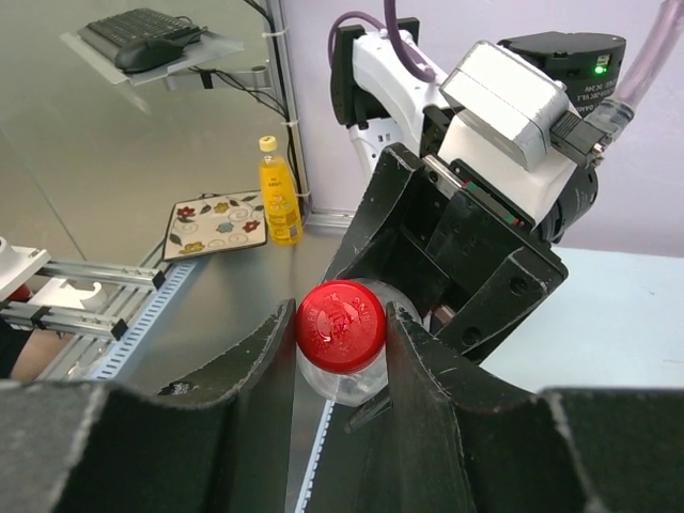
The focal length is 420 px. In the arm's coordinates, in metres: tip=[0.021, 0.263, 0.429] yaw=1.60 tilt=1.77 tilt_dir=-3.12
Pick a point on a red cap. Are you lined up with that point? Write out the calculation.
Red cap: at (340, 315)
Where the gripper would land, going straight down: (343, 306)
Offset right in the image ≈ 0.000 m
Offset up in the image ≈ -0.012 m
Image right, in the arm's axes = (cos(yaw), sin(yaw)) = (cos(1.60), sin(1.60)) = (-0.029, 1.000)
Image up, in the arm's axes = (-sin(yaw), cos(yaw)) = (-1.000, -0.029)
Move = offset right · image right + offset up · image up = 0.000 · (-0.029, 1.000) + (-0.012) · (-1.000, -0.029) = (0.012, 0.000) m
New position = tip + move = (0.021, 0.263) + (0.012, 0.000) = (0.033, 0.263) m
Distance to move = √(0.012² + 0.000²) = 0.012 m
Lined up (within 0.02 m)? 0.012 < 0.02, so yes
